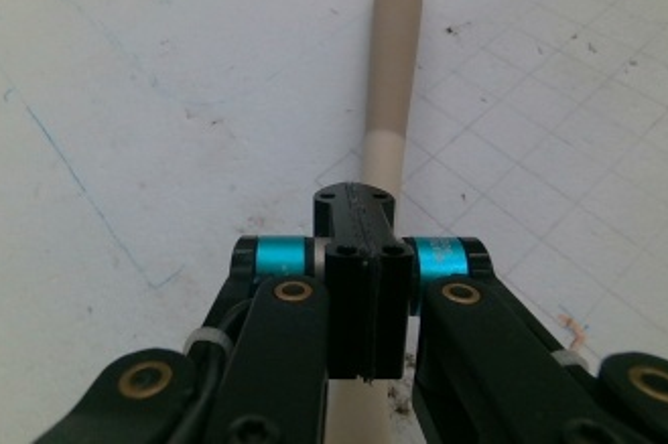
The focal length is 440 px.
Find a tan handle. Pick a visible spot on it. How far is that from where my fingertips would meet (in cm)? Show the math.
Where the fingertips would meet: pixel (344, 229), depth ≈ 11.4 cm
Tan handle: pixel (396, 11), depth ≈ 20.1 cm
Forward = object depth - fingertip depth = 20.1 - 11.4 = 8.7 cm
Right of the fingertips ≈ 3.2 cm
Down from the fingertips ≈ -9.4 cm
Total distance = √(forward² + right² + down²) = √(8.7² + 3.2² + (-9.4)²) = 13.2 cm
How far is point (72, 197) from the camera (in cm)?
17.9
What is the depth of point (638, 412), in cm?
4.9
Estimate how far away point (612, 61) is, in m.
0.18
